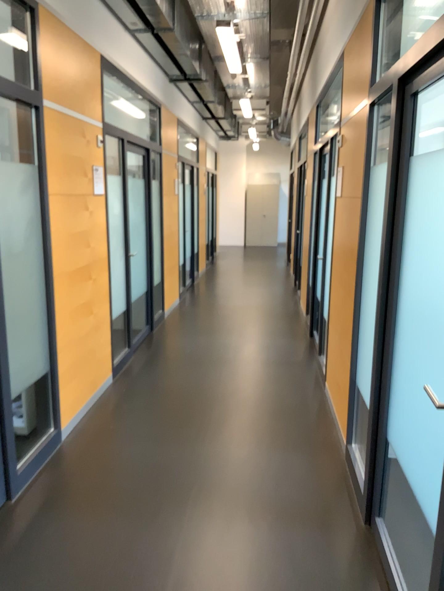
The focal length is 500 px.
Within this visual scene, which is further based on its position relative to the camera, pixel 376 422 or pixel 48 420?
pixel 48 420

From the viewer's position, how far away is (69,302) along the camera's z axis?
331 cm

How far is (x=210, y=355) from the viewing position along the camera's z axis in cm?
488

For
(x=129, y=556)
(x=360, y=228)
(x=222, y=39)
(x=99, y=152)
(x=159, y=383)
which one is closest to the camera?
(x=129, y=556)

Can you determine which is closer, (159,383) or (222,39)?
(159,383)

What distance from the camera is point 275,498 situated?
103 inches

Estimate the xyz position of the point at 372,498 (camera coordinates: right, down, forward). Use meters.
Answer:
(0.72, 0.99, 2.35)

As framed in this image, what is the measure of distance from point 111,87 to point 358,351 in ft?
10.7

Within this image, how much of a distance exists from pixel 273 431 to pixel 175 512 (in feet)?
3.39

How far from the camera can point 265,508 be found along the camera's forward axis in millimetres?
2541

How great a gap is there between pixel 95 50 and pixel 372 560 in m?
3.65

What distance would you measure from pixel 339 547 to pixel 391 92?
83.5 inches

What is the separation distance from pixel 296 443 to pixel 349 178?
5.95 ft

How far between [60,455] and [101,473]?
0.38 m

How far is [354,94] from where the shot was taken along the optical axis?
342 cm

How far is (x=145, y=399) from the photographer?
3.84 metres

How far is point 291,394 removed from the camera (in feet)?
13.0

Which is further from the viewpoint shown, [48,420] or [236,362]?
[236,362]

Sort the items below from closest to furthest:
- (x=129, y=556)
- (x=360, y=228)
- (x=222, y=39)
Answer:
(x=129, y=556), (x=360, y=228), (x=222, y=39)

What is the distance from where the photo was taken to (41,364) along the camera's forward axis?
9.53 feet

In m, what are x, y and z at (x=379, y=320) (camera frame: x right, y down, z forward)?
(0.74, 0.15, 2.31)

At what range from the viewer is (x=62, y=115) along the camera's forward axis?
3088 mm

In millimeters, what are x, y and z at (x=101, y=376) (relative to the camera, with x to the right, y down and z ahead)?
(-948, 695, 3945)
